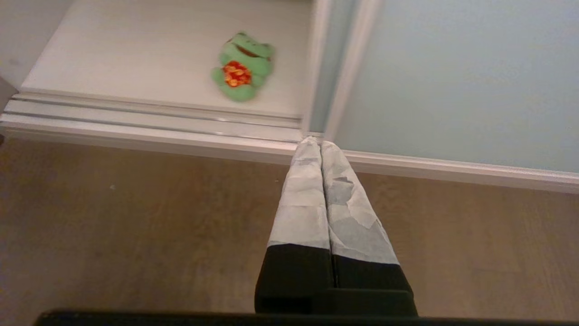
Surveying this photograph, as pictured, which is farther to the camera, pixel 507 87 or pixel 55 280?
pixel 55 280

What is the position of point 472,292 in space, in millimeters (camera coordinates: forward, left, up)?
(658, -416, -291)

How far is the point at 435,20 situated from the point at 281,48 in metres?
0.514

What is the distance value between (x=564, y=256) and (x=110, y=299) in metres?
1.055

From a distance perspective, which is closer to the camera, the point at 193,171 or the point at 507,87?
the point at 507,87

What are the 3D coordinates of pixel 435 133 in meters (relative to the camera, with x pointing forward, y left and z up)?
(0.596, -0.298, 0.064)

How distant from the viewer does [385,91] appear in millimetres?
498

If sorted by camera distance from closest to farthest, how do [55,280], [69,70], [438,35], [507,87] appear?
1. [438,35]
2. [507,87]
3. [55,280]
4. [69,70]

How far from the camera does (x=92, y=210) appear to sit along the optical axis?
69.0 cm

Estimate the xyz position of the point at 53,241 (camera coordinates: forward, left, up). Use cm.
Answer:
(65.7, 53.7, -17.4)

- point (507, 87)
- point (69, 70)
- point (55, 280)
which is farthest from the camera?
point (69, 70)

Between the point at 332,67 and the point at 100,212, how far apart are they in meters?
0.622

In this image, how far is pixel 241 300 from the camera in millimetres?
626

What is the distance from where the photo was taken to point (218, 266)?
652 mm

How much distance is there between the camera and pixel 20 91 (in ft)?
2.416

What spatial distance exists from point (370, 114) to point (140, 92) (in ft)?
1.890

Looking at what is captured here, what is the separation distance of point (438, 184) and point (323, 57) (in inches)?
19.25

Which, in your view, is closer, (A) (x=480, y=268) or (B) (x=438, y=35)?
(B) (x=438, y=35)

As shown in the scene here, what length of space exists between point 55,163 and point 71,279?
29.8cm

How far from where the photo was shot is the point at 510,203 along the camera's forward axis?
753mm

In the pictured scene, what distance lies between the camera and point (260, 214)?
2.313 ft

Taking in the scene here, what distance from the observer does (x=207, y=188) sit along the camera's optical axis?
72.6 cm

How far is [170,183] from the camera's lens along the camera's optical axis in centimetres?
72.7
